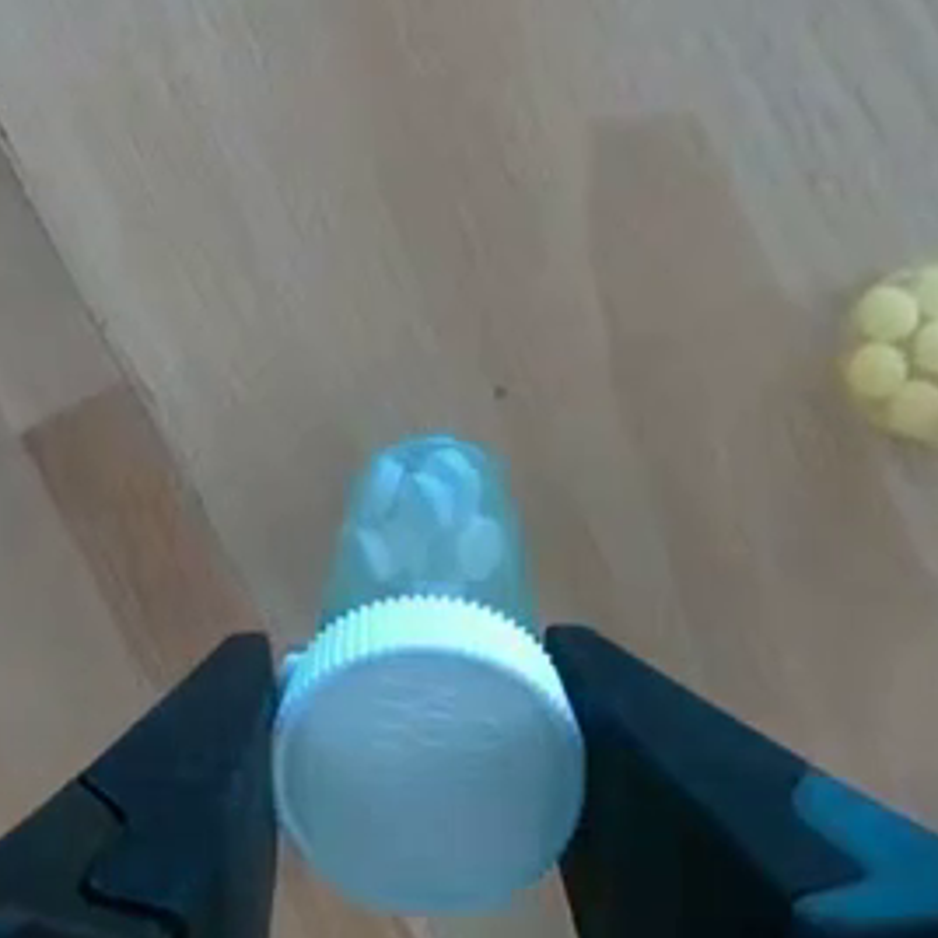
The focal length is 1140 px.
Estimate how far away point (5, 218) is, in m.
0.30
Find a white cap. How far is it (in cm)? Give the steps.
Location: (421, 740)
Opposite edges: (428, 596), (428, 911)
Span in pixels = 911 - 596 = 315 px
Physical span ≈ 2.6 cm
Depth = focal length * physical span / span in pixels = 1140 * 2.6 / 315 = 9.4 cm
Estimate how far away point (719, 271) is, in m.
0.14
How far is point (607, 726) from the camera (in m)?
0.09
